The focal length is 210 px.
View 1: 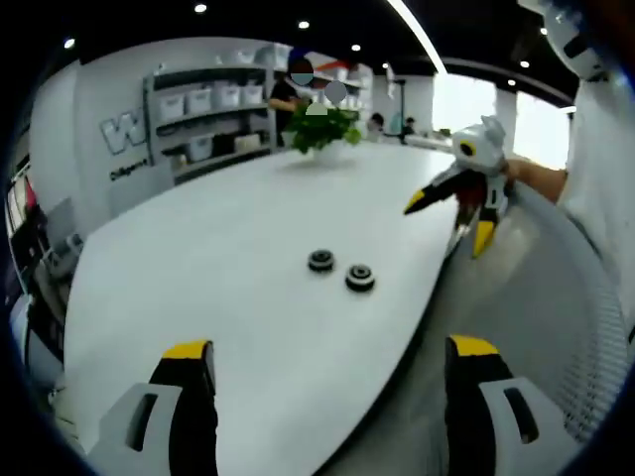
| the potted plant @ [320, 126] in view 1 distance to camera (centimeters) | 78 |
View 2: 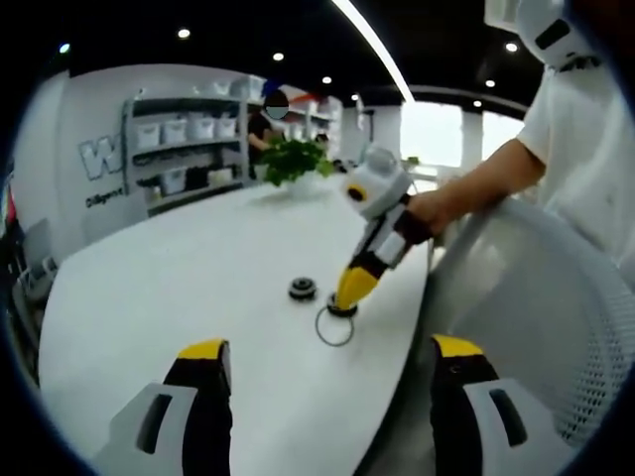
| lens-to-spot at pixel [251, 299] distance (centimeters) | 30 |
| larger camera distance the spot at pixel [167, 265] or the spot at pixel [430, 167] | spot at pixel [430, 167] |
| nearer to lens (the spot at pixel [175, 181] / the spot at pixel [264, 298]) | spot at pixel [264, 298] |
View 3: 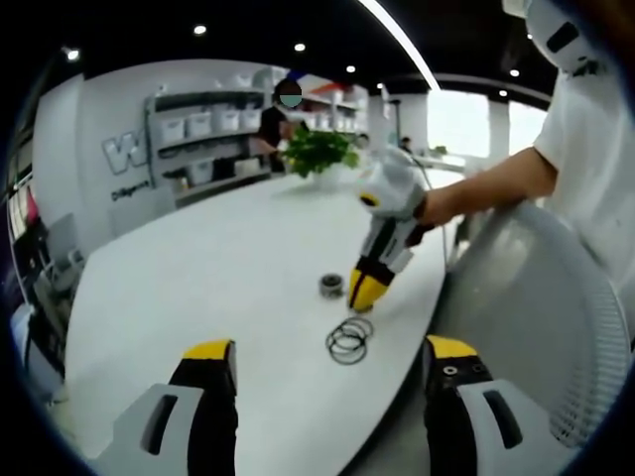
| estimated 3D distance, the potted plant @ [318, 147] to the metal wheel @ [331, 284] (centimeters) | 70 |
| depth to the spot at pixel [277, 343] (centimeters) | 24 |
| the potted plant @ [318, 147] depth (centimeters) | 84 |
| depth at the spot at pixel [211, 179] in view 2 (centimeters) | 218 |
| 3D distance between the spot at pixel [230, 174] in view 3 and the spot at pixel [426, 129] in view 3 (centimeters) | 456 |
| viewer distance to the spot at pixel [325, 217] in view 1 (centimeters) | 48 |
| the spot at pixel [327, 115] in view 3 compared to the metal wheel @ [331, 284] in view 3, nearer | metal wheel @ [331, 284] in view 3 |
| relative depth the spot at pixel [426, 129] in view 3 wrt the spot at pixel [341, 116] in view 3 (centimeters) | 57 |
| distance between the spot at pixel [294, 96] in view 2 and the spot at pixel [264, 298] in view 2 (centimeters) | 433 |
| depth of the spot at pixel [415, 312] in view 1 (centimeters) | 25 |
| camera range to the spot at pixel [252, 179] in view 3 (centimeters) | 279 |
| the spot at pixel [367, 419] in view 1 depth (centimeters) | 15 |
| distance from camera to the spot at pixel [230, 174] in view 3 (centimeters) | 223 |
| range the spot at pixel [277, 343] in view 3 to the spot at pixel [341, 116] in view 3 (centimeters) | 431 |
